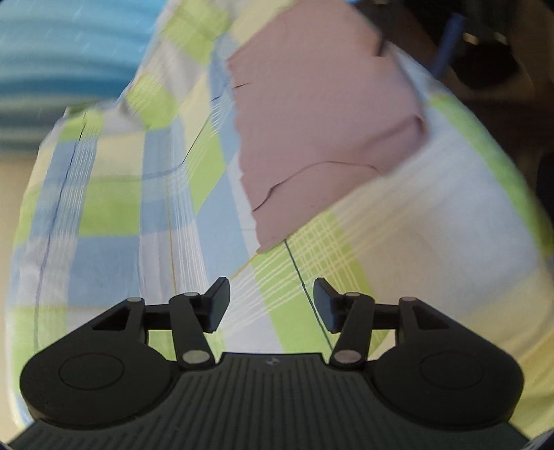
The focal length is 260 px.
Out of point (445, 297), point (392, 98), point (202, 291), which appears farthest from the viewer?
point (202, 291)

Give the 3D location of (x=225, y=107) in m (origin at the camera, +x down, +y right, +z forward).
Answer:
(-0.217, -0.090, 0.453)

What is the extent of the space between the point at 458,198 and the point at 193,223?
473mm

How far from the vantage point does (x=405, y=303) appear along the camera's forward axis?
90 millimetres

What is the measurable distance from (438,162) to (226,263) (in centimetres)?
32.7

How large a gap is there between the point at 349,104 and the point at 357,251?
149 mm

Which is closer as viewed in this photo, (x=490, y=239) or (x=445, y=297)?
(x=490, y=239)

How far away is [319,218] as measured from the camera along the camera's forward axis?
255 millimetres

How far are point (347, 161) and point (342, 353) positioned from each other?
0.671 ft

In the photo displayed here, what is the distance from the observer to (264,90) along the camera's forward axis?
35.1 centimetres

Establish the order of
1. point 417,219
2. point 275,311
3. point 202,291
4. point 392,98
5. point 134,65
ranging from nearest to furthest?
point 417,219 → point 392,98 → point 275,311 → point 202,291 → point 134,65

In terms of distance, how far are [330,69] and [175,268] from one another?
442mm

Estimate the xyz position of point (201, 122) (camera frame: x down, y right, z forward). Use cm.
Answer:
(-22.8, -16.5, 54.9)

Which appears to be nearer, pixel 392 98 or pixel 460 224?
pixel 460 224

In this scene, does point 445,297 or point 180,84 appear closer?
point 445,297

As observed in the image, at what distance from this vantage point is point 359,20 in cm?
23.5

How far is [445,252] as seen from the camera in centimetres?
16.0

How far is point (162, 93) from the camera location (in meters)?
0.632

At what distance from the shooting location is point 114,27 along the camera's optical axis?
0.534 metres

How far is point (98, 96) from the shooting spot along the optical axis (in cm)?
69.7

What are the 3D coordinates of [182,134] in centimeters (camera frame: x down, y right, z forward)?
(-23.7, -24.4, 64.0)

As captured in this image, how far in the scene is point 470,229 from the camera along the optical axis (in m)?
0.146

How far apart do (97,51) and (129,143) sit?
1.318ft
